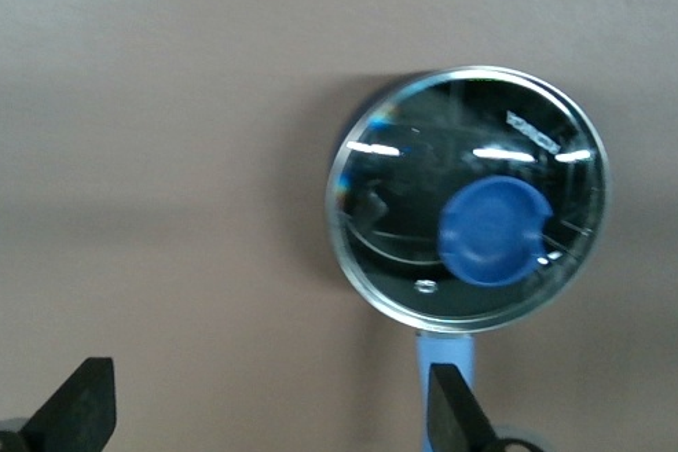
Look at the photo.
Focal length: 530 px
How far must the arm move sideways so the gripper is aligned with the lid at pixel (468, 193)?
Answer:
Right: 95 mm.
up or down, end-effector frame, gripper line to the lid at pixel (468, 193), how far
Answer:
Up: 51 mm.
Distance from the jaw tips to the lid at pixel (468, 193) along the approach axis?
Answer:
Roughly 118 mm.
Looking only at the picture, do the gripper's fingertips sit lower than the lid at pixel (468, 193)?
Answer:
Yes.
